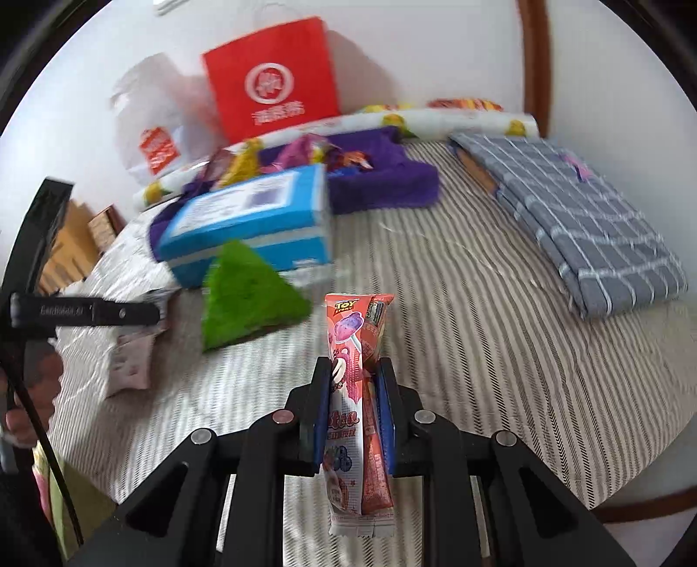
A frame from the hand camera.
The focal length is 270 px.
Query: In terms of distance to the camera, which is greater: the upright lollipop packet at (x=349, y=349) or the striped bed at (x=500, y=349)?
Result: striped bed
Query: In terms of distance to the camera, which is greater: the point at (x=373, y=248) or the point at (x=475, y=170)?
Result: point at (x=475, y=170)
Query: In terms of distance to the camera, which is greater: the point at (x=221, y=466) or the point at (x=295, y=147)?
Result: point at (x=295, y=147)
